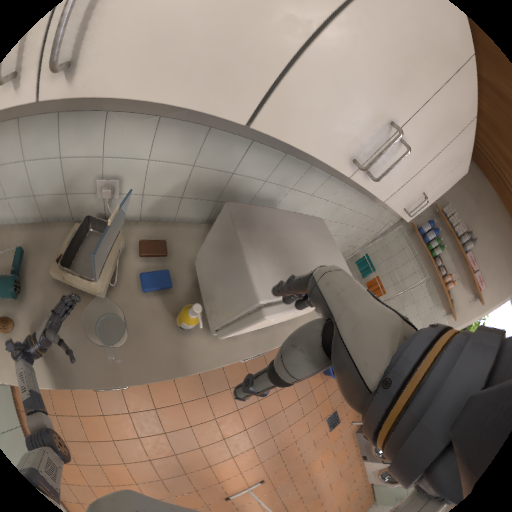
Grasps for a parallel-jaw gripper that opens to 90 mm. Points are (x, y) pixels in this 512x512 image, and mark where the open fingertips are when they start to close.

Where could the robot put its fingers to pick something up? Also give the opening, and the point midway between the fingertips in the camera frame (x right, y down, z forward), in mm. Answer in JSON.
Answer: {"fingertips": [[184, 311], [204, 313]], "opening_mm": 57, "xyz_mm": [-164, 152, 486]}

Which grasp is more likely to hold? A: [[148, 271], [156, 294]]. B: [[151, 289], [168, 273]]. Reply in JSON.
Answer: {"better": "A", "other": "finger_hits_object"}

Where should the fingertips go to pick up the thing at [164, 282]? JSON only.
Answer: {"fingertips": [[155, 270], [158, 293]]}

